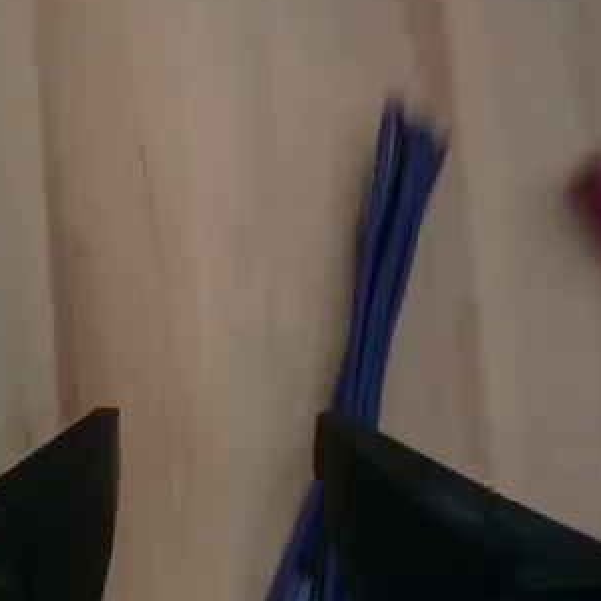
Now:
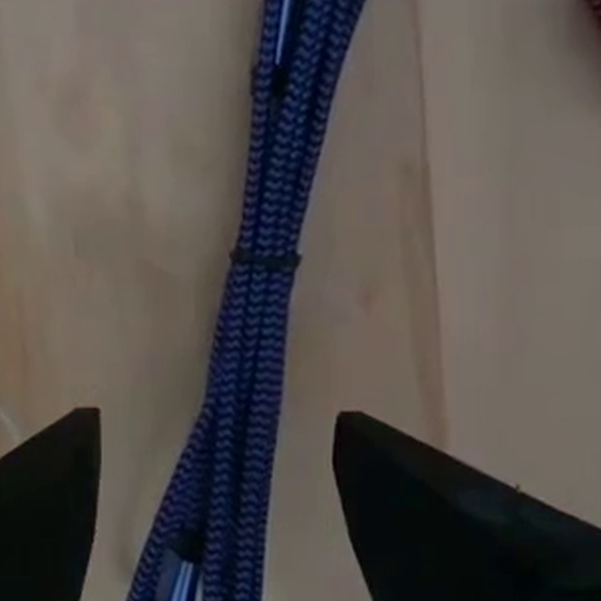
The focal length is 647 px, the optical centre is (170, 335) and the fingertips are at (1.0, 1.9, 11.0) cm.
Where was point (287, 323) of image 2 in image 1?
[387, 410]
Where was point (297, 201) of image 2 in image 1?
[390, 319]
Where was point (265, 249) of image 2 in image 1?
[369, 350]
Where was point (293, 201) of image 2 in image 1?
[388, 318]
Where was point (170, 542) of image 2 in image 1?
[292, 567]
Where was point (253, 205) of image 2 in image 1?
[361, 320]
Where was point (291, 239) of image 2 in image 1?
[386, 344]
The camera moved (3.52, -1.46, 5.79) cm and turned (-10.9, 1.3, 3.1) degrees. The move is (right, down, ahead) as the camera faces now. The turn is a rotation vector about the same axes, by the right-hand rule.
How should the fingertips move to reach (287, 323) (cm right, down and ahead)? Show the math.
Match in image 1: (387, 410)
Lens distortion: small
With the camera's turn undone = (387, 410) rotated by (10.9, -1.3, -3.1) degrees = (371, 275)
Disparity in x = 371 - 287 = 84 px
Pixels from centre = 371 - 170 = 201 px
Depth = (focal length * move right - pixels from centre * move ahead) / disparity = (647 * 3.52 - 201 * 5.79) / 84 = (2277.44 - 1163.79) / 84 = 1113.65 / 84 = 13.3 cm
Right of the camera = (x - centre x) * depth / focal length = (287 - 170) * 13.3 / 647 = 2.4 cm
Down from the camera = (y - centre y) * depth / focal length = (323 - 335) * 13.3 / 647 = -0.2 cm
Offset = (right, down, depth) - fingertips = (2.4, -0.2, 13.3) - (1.0, 1.9, 11.0) = (1.4, -2.1, 2.3) cm
Between the fingers? no
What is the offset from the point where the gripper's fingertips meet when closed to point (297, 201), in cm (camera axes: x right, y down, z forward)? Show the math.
Match in image 1: (390, 319)
Lens distortion: small
With the camera's turn undone = (390, 319) rotated by (10.9, -1.3, -3.1) degrees = (374, 183)
Disparity in x = 374 - 297 = 77 px
Pixels from centre = 374 - 170 = 204 px
Depth = (focal length * move right - pixels from centre * move ahead) / disparity = (647 * 3.52 - 204 * 5.79) / 77 = (2277.44 - 1181.16) / 77 = 1096.28 / 77 = 14.2 cm
Right of the camera = (x - centre x) * depth / focal length = (297 - 170) * 14.2 / 647 = 2.8 cm
Down from the camera = (y - centre y) * depth / focal length = (201 - 335) * 14.2 / 647 = -2.9 cm
Offset = (right, down, depth) - fingertips = (2.8, -2.9, 14.2) - (1.0, 1.9, 11.0) = (1.8, -4.8, 3.2) cm
Between the fingers? no
